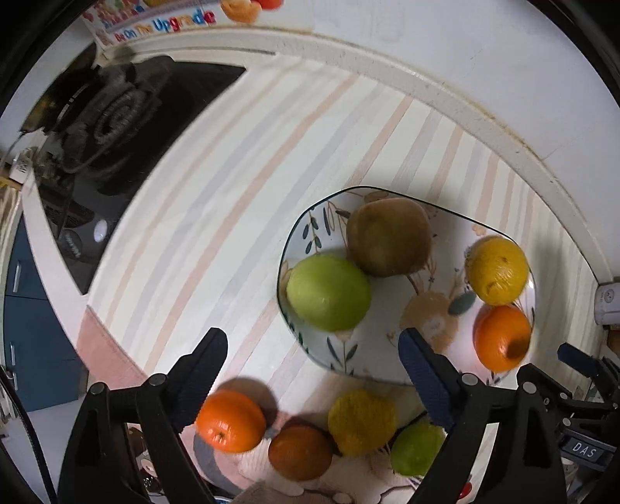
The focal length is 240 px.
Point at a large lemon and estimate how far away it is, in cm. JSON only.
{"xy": [496, 264], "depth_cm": 15.4}
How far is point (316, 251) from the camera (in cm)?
20.4
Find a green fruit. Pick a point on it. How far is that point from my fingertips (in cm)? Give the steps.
Where the fingertips would meet: pixel (311, 325), depth ≈ 13.1 cm
Green fruit: pixel (328, 291), depth ≈ 15.0 cm
Forward = object depth - fingertip depth = 15.0 - 13.1 = 1.9 cm
Right of the fingertips ≈ 1.1 cm
Down from the fingertips ≈ -1.7 cm
Total distance = √(forward² + right² + down²) = √(1.9² + 1.1² + (-1.7)²) = 2.8 cm
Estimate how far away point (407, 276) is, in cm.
20.4
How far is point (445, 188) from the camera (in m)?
0.226
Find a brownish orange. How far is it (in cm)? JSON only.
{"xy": [231, 422], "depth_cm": 15.0}
